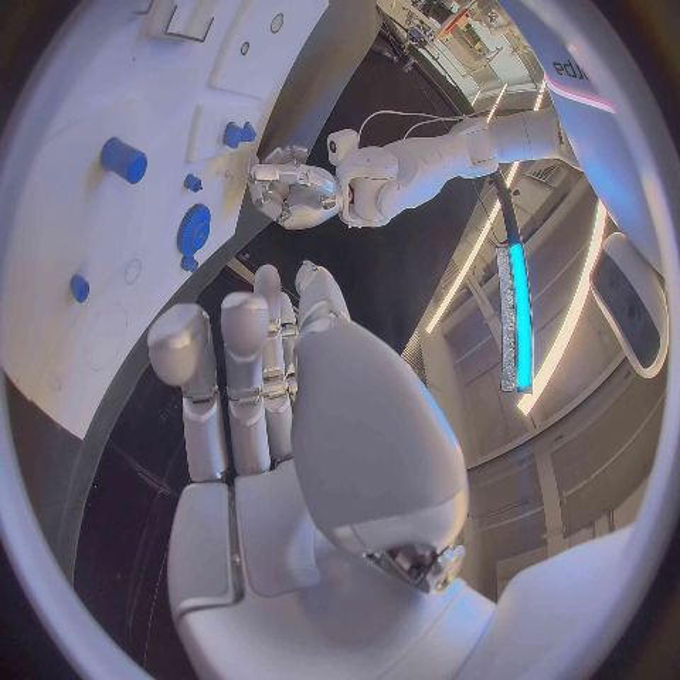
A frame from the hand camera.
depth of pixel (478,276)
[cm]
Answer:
The estimated depth of pixel (478,276) from the camera is 225.4 centimetres.
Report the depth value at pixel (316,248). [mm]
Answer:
The estimated depth of pixel (316,248) from the camera is 897 millimetres.
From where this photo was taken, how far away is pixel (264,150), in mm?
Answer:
The distance from the camera to pixel (264,150) is 282 millimetres.
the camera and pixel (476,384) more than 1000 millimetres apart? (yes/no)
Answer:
yes
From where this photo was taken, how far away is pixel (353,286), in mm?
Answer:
Pixel (353,286) has a depth from the camera of 997 millimetres.
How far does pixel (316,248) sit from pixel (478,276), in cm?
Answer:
The direct distance between pixel (478,276) and pixel (316,248) works out to 260.6 centimetres.
